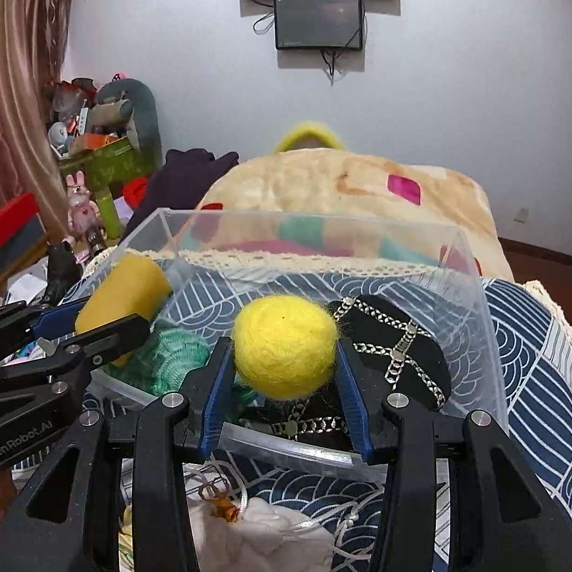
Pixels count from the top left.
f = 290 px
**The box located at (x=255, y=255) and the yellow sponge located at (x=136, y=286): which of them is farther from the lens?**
the box

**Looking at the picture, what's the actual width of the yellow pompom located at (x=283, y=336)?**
4.0 cm

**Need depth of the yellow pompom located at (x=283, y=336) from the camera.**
10.6 cm

